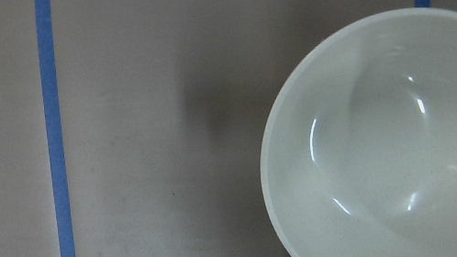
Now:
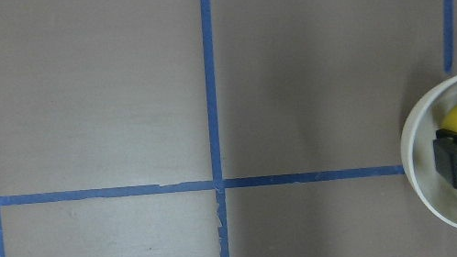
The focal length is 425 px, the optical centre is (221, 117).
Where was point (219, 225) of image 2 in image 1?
out of view
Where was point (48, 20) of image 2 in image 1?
[171, 68]
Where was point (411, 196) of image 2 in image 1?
out of view
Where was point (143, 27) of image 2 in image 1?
[320, 82]
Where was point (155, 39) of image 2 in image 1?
[337, 103]
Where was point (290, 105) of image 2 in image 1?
out of view
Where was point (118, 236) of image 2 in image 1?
out of view
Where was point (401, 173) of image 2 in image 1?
out of view
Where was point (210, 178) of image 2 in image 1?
out of view
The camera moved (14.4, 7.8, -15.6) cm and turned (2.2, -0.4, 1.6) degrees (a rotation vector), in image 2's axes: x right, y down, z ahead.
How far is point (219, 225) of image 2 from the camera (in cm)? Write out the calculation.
In image 1: out of view, so can't triangulate
Estimated depth ~ 45.2 cm
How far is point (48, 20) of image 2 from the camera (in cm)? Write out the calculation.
In image 1: (171, 68)
Lens distortion: small
Without the rotation = (171, 68) rotated by (-2.2, 0.4, -1.6) degrees = (173, 86)
Parallax in x = 173 - 48 = 125 px
Pixels from centre = 173 - 221 = -48 px
Depth = (focal length * move right - pixels from centre * move ahead) / parallax = (425 * 14.4 - (-48) * (-15.6)) / 125 = (6120 - 748.8) / 125 = 5371.2 / 125 = 43.0 cm
